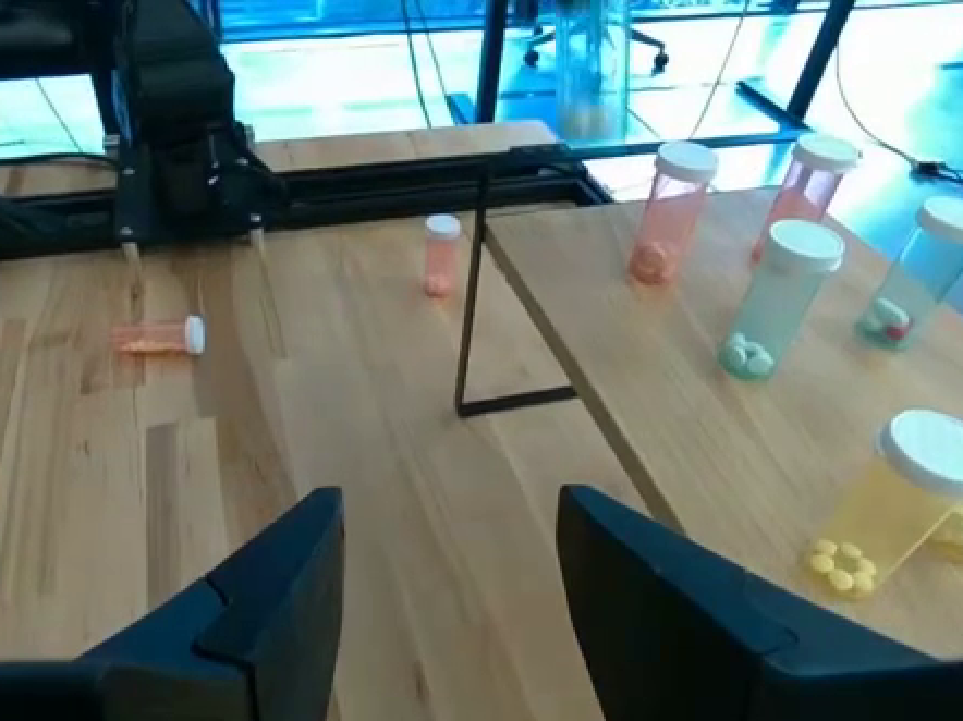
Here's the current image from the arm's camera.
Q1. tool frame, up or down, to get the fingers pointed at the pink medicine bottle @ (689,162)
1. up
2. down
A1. 1. up

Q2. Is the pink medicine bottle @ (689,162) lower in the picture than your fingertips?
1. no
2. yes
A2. 1. no

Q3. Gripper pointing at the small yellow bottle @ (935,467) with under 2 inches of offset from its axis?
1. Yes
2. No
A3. 2. No

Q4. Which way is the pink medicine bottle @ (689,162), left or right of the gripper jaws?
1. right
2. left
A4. 1. right

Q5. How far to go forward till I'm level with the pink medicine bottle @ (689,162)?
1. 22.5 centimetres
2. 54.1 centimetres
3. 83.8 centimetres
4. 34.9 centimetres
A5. 1. 22.5 centimetres

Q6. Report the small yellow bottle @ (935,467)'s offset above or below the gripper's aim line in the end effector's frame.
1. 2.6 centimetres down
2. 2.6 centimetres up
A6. 1. 2.6 centimetres down

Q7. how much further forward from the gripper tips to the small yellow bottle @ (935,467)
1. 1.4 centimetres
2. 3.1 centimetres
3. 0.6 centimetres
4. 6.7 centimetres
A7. 4. 6.7 centimetres

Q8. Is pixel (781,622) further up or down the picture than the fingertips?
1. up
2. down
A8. 2. down

